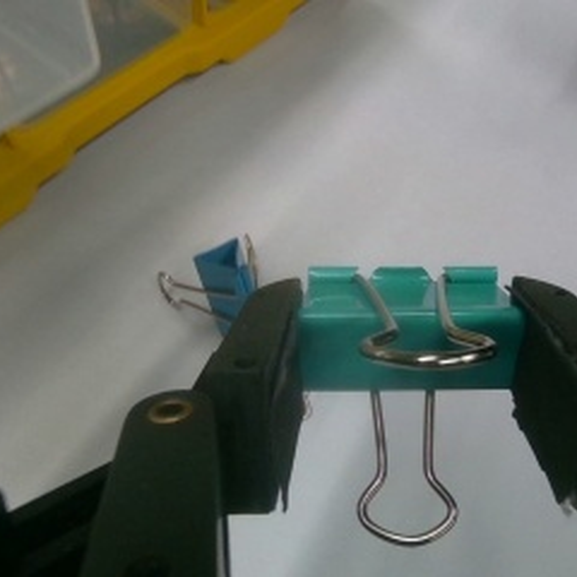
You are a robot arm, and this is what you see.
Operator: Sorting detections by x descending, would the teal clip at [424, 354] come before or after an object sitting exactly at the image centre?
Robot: before
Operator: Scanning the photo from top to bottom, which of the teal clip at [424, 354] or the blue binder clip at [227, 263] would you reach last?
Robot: the teal clip
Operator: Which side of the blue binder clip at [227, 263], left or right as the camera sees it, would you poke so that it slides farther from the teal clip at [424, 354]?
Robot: right
